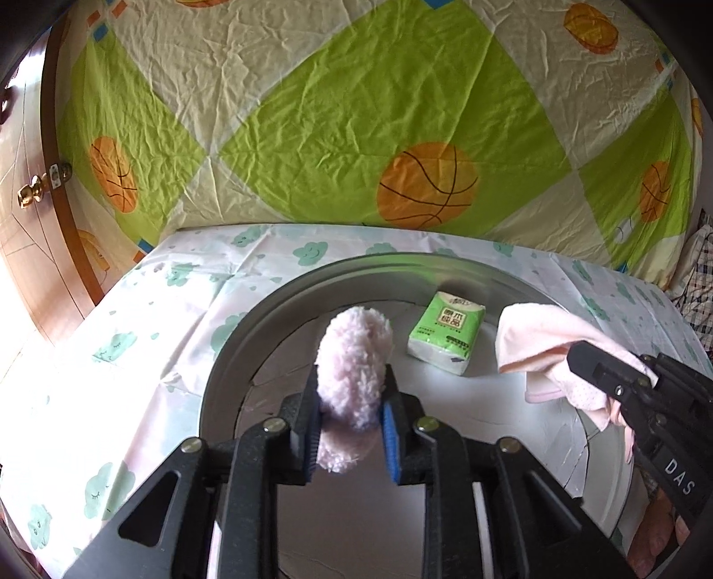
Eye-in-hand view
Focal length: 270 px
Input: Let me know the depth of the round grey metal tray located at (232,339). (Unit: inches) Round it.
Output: 6 in.
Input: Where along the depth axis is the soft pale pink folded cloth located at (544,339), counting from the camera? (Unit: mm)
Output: 120 mm.
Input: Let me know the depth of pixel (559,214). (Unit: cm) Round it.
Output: 35 cm.
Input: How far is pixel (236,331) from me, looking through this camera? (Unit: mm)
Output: 157 mm.
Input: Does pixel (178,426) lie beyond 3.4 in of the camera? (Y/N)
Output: Y.
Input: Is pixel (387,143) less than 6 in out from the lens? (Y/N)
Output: N.
